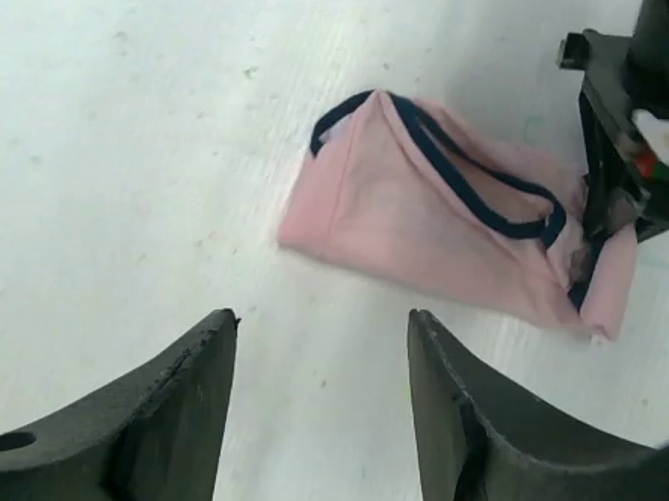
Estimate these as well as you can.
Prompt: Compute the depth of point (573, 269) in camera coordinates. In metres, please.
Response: about 0.285 m

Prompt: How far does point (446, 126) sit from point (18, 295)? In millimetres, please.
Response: about 221 mm

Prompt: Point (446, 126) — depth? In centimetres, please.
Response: about 29.5 cm

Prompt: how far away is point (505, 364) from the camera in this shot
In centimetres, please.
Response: about 28.9 cm

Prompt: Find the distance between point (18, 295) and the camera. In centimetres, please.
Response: about 28.0 cm

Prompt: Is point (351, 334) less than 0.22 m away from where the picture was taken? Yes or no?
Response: no

